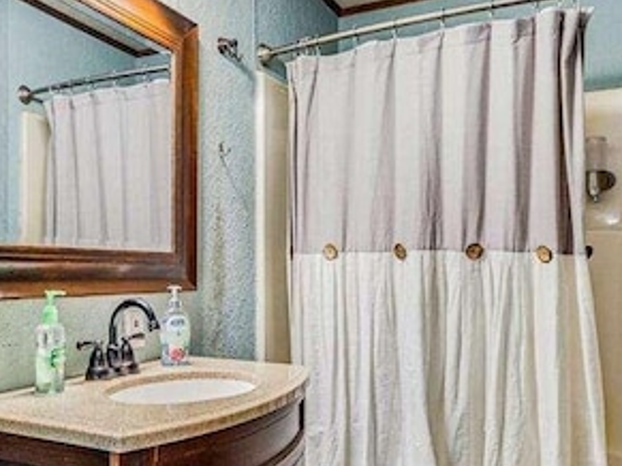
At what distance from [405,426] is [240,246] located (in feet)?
2.70

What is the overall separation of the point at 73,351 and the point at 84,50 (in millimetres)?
733

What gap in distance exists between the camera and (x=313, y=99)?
229 cm

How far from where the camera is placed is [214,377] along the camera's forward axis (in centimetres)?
155

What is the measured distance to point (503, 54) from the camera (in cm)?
208

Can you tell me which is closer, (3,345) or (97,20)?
(3,345)

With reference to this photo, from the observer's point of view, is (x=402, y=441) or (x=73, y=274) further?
(x=402, y=441)

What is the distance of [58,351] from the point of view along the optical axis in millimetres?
1209

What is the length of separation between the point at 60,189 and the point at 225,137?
0.76 meters

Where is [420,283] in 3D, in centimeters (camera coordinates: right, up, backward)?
(35, -17, -210)

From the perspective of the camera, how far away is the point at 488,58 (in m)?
2.10

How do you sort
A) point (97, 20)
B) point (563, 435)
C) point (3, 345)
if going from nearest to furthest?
point (3, 345)
point (97, 20)
point (563, 435)

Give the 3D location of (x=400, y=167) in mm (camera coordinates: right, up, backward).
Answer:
(286, 213, -2155)

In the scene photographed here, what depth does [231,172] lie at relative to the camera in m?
2.08

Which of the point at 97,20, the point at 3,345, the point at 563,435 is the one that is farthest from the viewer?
the point at 563,435

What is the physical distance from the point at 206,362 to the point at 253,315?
0.51 m

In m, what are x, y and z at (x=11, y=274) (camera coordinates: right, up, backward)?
(-0.62, -0.09, -1.19)

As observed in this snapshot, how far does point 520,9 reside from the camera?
2824 millimetres

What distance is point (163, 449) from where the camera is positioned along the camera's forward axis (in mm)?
953

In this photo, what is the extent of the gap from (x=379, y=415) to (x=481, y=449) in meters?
0.34

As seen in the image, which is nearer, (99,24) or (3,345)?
(3,345)

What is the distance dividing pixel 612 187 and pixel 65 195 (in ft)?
6.51

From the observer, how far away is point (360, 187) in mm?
2208
